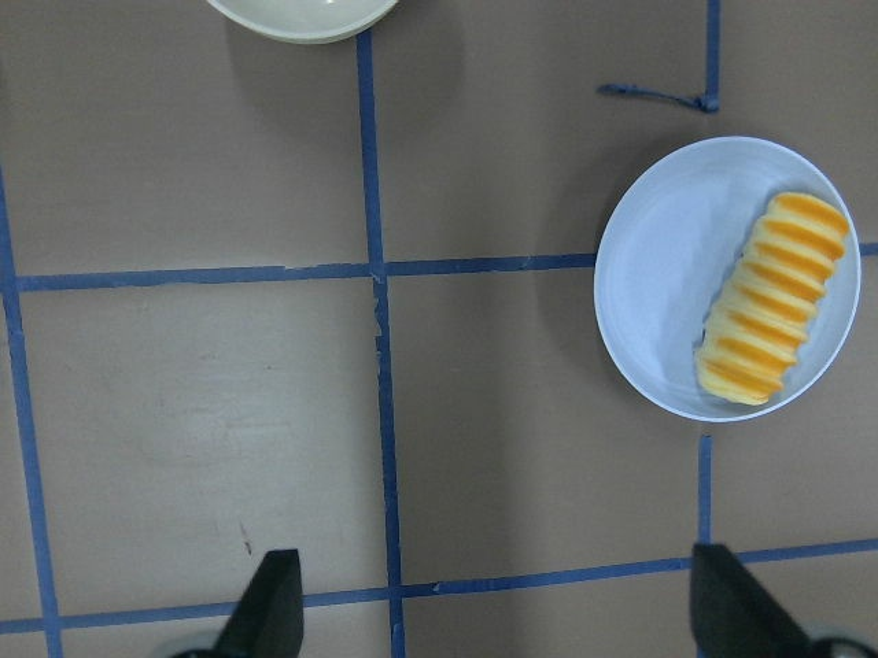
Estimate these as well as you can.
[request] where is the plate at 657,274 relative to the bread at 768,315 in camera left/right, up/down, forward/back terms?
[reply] Left by 2.6 inches, then up by 1.2 inches, then forward by 1.2 inches
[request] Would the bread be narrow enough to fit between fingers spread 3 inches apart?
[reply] Yes
